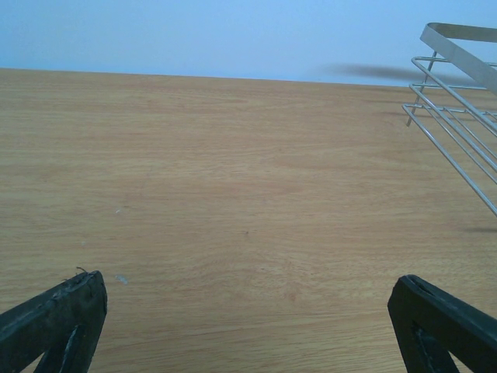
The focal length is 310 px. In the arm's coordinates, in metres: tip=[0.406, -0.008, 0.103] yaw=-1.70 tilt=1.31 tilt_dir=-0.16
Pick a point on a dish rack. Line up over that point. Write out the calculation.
Dish rack: at (474, 127)
Going straight down, the gripper lands: below the image
Error right in the image ≈ 0.306 m
Error up in the image ≈ 0.301 m
Image right, in the arm's axes = (cos(yaw), sin(yaw)) = (cos(-1.70), sin(-1.70)) = (-0.129, -0.992)
Image up, in the arm's axes = (-sin(yaw), cos(yaw)) = (0.992, -0.129)
Move = error right × image right + error up × image up = 0.306 × (-0.129, -0.992) + 0.301 × (0.992, -0.129) = (0.259, -0.342) m
Goal = tip + move = (0.406, -0.008) + (0.259, -0.342) = (0.665, -0.350) m
Distance to move = √(0.259² + (-0.342)²) = 0.429 m
Lined up before moving (within 0.02 m)? 0.429 ≥ 0.02, so no
